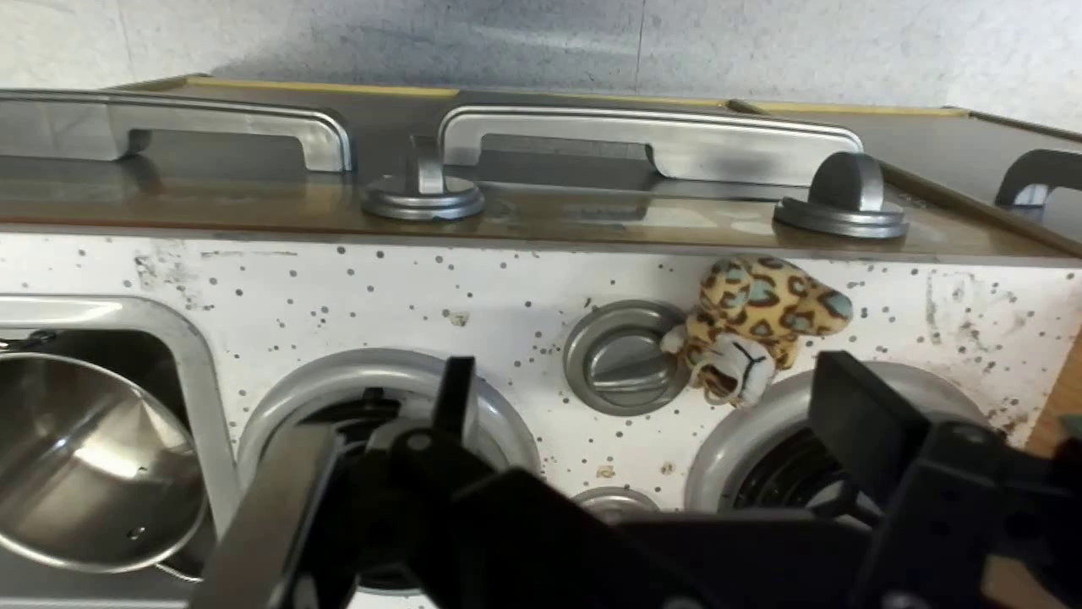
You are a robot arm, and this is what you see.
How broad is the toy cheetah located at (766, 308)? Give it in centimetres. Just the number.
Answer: 5
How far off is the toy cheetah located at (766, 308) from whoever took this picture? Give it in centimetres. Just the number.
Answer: 21
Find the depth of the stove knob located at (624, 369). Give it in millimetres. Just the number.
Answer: 252
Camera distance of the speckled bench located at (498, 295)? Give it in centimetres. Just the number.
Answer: 24
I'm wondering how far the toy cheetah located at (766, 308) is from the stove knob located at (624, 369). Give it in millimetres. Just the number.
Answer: 63
